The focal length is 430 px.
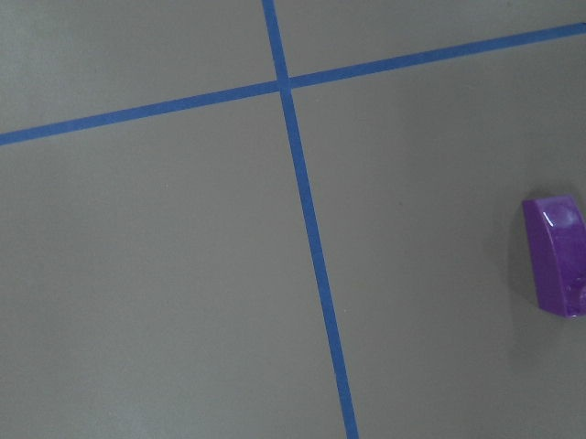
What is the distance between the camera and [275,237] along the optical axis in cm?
36.1

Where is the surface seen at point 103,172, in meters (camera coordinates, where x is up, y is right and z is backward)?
(0.042, -0.161, -0.361)

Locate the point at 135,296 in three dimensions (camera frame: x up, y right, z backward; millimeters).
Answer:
(-63, -134, -361)

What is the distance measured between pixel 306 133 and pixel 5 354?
31.8cm

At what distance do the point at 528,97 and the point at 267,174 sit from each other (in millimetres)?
231

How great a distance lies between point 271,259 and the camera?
361 millimetres

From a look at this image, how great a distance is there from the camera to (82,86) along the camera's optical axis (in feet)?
1.19

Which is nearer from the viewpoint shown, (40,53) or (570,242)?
(570,242)

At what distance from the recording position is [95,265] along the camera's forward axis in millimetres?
361

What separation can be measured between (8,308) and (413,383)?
1.147 ft

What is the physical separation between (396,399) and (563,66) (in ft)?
1.04

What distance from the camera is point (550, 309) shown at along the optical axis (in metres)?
0.35

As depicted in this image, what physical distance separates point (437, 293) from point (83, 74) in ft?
1.16

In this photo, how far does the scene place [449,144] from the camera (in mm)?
361

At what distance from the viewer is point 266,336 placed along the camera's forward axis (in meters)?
0.36

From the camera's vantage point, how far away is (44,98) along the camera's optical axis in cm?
36.2

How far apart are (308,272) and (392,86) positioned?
0.567 feet

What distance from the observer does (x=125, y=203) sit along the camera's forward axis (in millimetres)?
361

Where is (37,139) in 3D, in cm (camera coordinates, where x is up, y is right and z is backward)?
(7.0, -21.8, -36.2)
